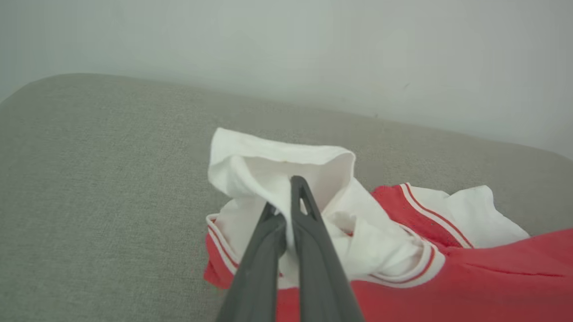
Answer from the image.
Prompt: Give the depth of point <461, 146> relative to the camera.
Response: Roughly 40.2 centimetres

Prompt: distance from camera to point <298, 78>?
Response: Roughly 50.5 centimetres

Prompt: Could you estimate how far point <497, 240> is from the camera?
Response: Roughly 25.1 centimetres

Prompt: Of point <111, 302> and point <221, 74>, which is a longer way from the camera?
Response: Point <221, 74>

Prompt: Please tell me whether point <77, 170> or point <469, 31> is farther from the camera.
Response: Point <469, 31>

Prompt: Estimate the distance that separates point <469, 31> and point <221, 74>.
Response: Roughly 47.5 centimetres

